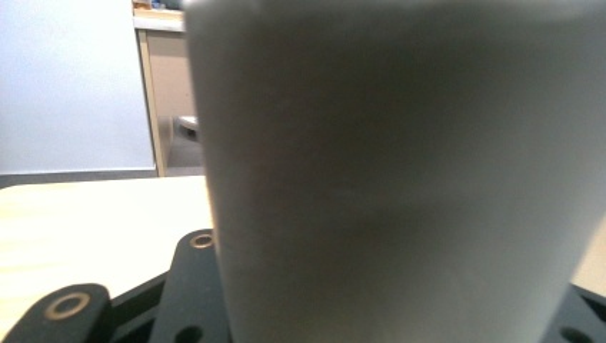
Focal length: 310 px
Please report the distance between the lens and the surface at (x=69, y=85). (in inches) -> 44.5 in
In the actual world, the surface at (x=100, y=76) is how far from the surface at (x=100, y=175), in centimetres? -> 41.3 cm
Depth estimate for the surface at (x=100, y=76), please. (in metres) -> 1.153 m
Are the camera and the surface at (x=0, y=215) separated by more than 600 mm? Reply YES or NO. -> NO
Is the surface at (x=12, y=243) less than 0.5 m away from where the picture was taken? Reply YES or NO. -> YES
